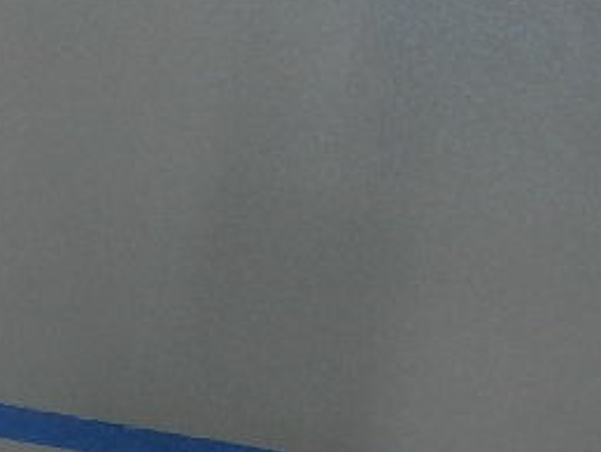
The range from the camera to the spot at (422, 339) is 12.3 inches.
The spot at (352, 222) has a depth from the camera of 12.6 inches.
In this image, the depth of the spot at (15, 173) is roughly 13.0 inches.
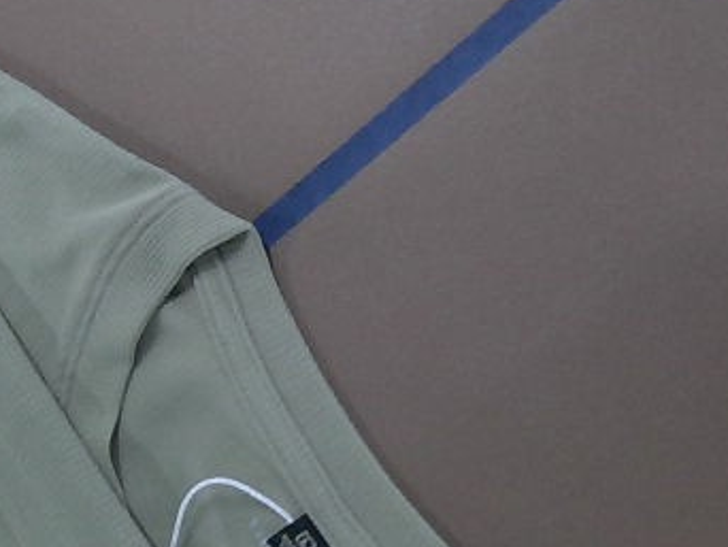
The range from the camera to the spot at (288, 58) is 12.1 inches.
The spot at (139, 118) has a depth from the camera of 12.6 inches.
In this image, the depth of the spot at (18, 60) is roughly 13.2 inches.
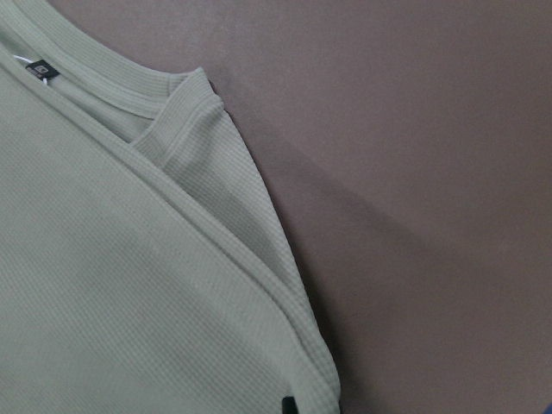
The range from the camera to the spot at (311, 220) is 7.7 inches.
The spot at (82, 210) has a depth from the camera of 7.8 inches.
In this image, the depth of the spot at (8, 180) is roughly 8.6 inches.
